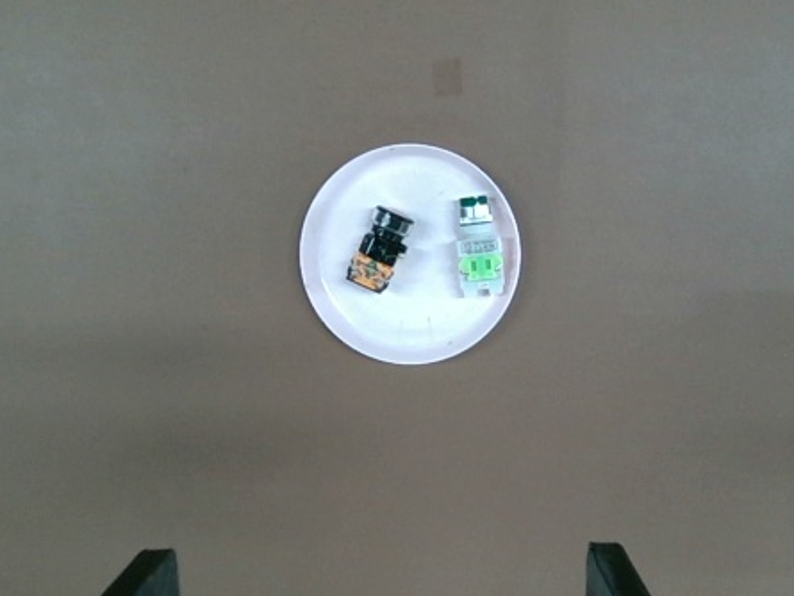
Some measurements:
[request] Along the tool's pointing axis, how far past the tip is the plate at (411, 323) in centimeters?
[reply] 43.7
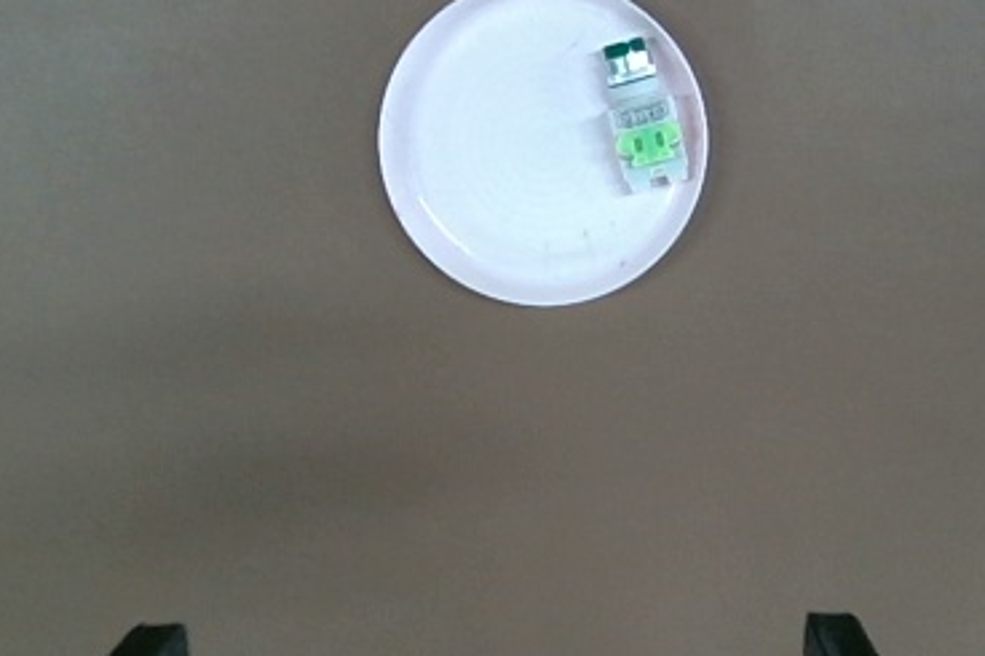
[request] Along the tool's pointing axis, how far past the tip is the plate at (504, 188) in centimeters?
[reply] 44.2
